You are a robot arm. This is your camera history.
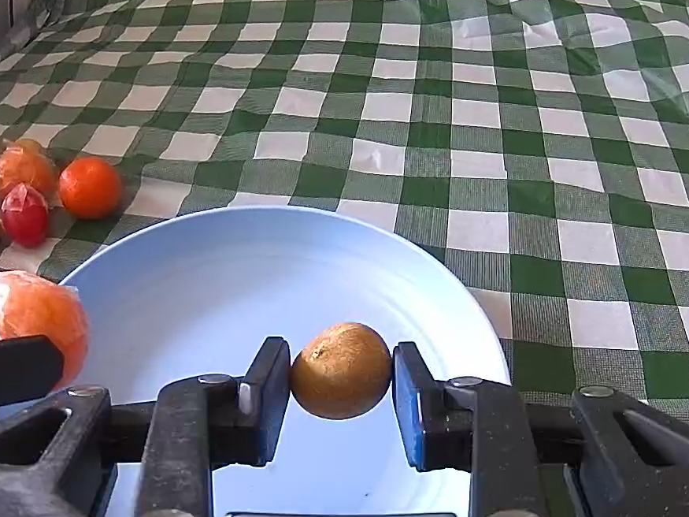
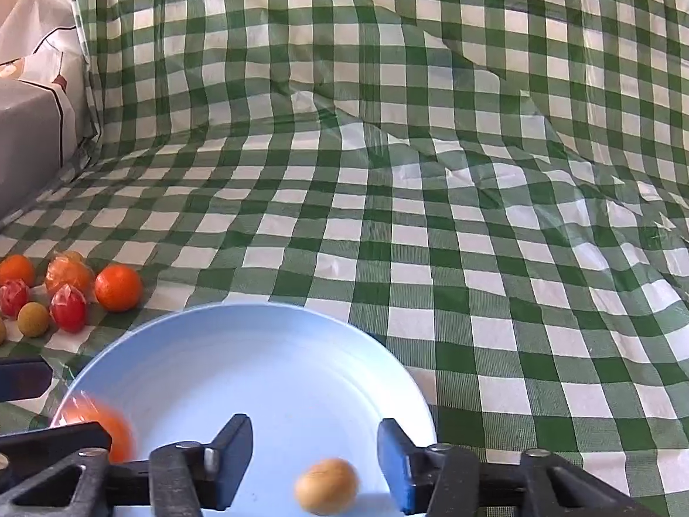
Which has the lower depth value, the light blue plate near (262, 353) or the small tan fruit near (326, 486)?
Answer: the small tan fruit
